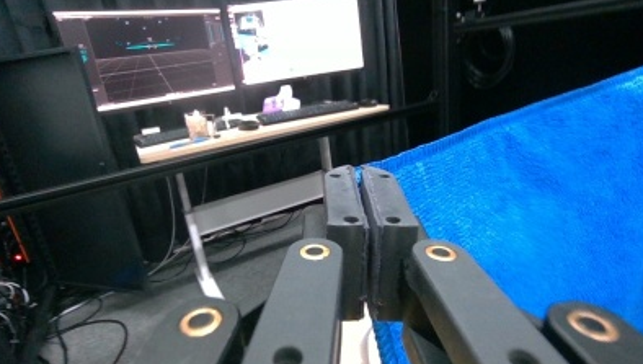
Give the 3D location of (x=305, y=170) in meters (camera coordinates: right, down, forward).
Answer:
(-0.100, -0.074, 2.290)

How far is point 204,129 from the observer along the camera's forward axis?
4.118 ft

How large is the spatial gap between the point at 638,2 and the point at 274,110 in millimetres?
1230

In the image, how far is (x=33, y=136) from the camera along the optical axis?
4.488ft

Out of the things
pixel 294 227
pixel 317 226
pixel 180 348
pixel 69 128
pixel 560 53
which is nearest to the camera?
pixel 180 348

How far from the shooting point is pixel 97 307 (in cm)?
163.2

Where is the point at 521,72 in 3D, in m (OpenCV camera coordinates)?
(0.734, -0.402, 1.286)

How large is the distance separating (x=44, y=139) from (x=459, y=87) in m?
1.658

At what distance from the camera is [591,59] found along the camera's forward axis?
3.523 feet

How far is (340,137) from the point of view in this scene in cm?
244.9

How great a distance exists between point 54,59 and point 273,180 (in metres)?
1.235

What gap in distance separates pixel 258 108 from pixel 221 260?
0.828 metres

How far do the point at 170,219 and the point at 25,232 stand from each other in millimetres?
604

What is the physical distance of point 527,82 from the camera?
1.275 meters

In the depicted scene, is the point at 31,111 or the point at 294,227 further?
the point at 294,227

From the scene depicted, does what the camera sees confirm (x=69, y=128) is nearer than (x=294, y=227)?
Yes

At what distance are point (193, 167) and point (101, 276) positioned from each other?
889 mm

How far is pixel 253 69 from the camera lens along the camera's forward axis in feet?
5.251

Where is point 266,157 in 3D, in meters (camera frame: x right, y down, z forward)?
(-0.328, -0.148, 2.134)

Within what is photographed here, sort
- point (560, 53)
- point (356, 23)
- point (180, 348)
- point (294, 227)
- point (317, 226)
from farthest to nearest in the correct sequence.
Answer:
point (294, 227) > point (356, 23) > point (560, 53) > point (317, 226) > point (180, 348)

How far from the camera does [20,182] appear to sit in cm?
148.5

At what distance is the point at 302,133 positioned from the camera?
3.916 feet

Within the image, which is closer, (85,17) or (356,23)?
(85,17)
